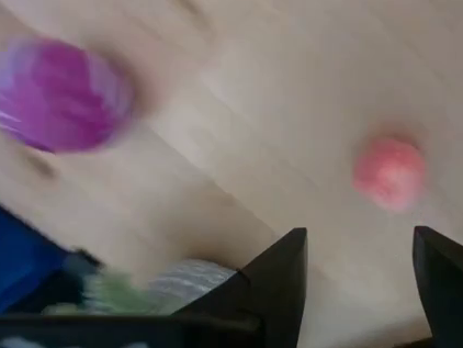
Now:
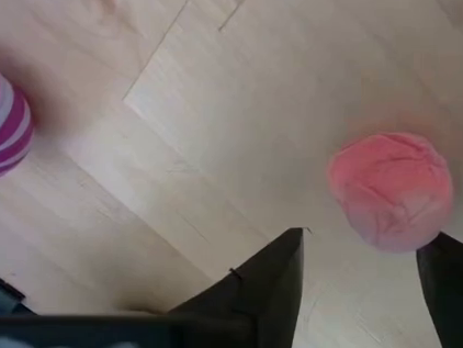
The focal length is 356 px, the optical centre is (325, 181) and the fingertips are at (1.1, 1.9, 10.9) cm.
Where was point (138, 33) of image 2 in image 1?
[216, 32]
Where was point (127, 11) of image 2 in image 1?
[209, 18]
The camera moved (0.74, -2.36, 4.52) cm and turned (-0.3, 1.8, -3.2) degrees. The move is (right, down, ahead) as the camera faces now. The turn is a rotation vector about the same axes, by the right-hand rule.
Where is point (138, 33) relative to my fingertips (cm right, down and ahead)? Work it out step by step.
In image 1: (216, 32)
Lens distortion: small
Without the rotation = (216, 32) rotated by (0.3, -1.8, 3.2) degrees = (212, 22)
Shift in x = 212 - 138 = 74 px
Pixels from centre = 212 - 325 = -113 px
Depth = (focal length · move right - pixels from centre · move ahead) / shift = (356 · 0.74 - (-113) · 4.52) / 74 = (263.44 - (-510.76)) / 74 = 774.2 / 74 = 10.5 cm
Right of the camera = (x - centre x) · depth / focal length = (138 - 325) · 10.5 / 356 = -5.5 cm
Down from the camera = (y - centre y) · depth / focal length = (33 - 181) · 10.5 / 356 = -4.4 cm
From the fingertips = (right, down, depth) - fingertips = (-5.5, -4.4, 10.5) - (1.1, 1.9, 10.9) = (-6.6, -6.3, -0.4) cm
If I closed now, would that point be between the fingertips? no
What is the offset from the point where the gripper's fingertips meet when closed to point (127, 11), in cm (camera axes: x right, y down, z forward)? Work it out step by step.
In image 1: (209, 18)
Lens distortion: small
Without the rotation = (209, 18) rotated by (0.3, -1.8, 3.2) degrees = (206, 7)
Shift in x = 206 - 127 = 79 px
Pixels from centre = 206 - 325 = -119 px
Depth = (focal length · move right - pixels from centre · move ahead) / shift = (356 · 0.74 - (-119) · 4.52) / 79 = (263.44 - (-537.88)) / 79 = 801.32 / 79 = 10.1 cm
Right of the camera = (x - centre x) · depth / focal length = (127 - 325) · 10.1 / 356 = -5.6 cm
Down from the camera = (y - centre y) · depth / focal length = (11 - 181) · 10.1 / 356 = -4.8 cm
From the fingertips = (right, down, depth) - fingertips = (-5.6, -4.8, 10.1) - (1.1, 1.9, 10.9) = (-6.7, -6.7, -0.8) cm
If I closed now, would that point be between the fingertips? no
